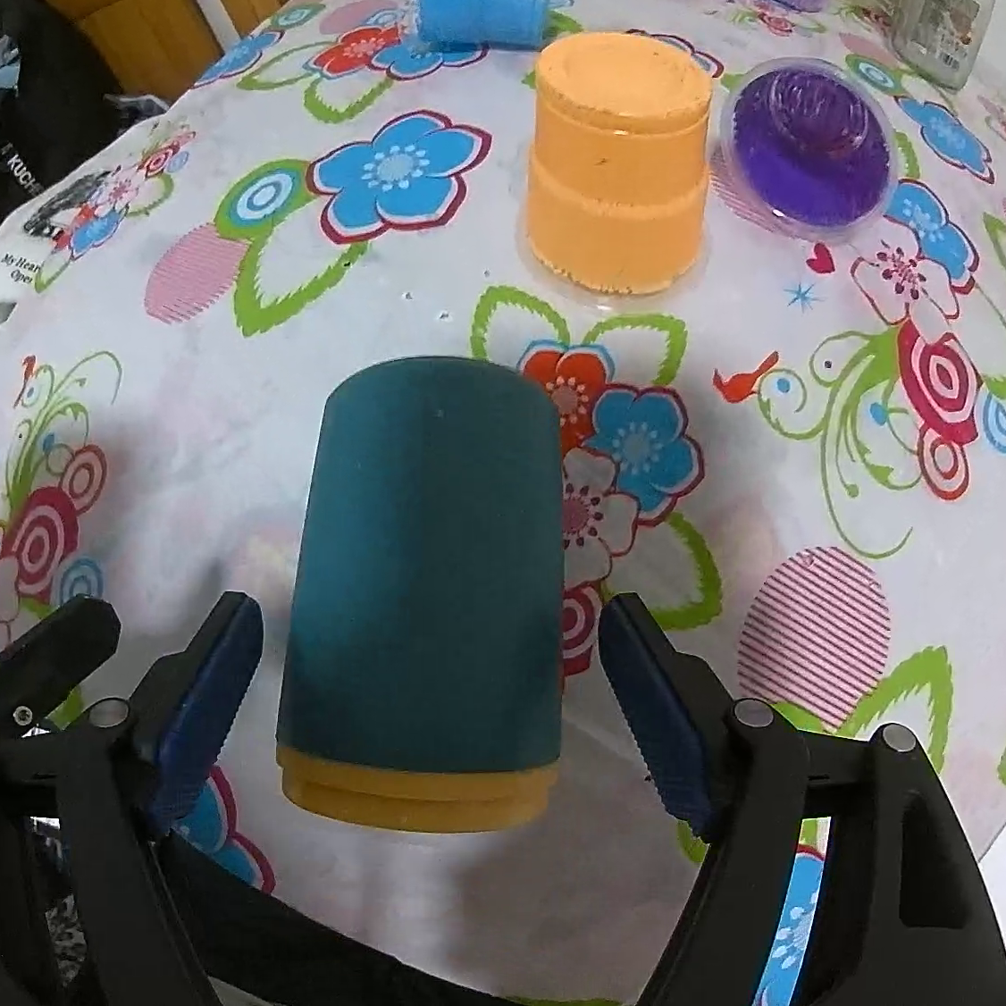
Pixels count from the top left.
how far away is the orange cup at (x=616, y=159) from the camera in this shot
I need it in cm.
13.2

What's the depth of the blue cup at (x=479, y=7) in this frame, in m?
0.226

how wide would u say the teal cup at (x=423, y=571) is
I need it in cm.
6.0

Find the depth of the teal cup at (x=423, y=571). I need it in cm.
10.7

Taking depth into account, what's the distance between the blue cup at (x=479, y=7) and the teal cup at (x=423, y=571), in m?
0.296

